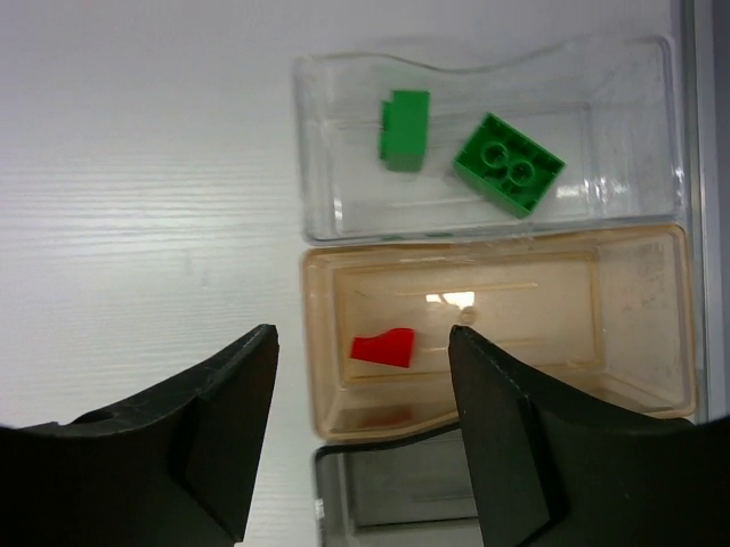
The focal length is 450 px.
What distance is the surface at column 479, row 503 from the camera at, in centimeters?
Approximately 11.1 cm.
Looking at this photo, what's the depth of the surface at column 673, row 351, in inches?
Approximately 7.5 in.
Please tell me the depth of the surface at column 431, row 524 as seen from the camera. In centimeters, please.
Approximately 24.9 cm.
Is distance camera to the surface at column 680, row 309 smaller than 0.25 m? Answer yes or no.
Yes.
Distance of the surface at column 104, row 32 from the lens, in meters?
Approximately 0.255 m.
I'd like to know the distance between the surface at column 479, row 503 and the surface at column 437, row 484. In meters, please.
Approximately 0.151 m.
